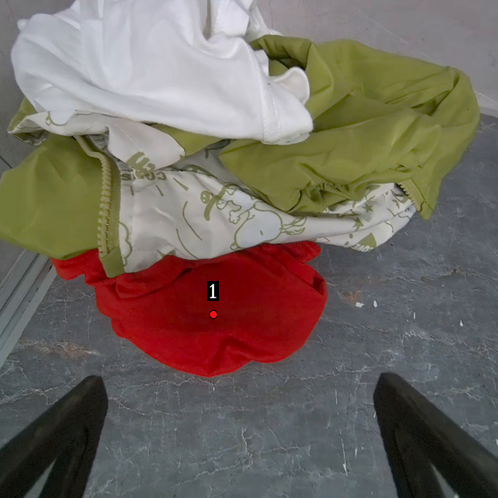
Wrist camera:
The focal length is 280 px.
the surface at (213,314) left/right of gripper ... left
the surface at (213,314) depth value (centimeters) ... 17
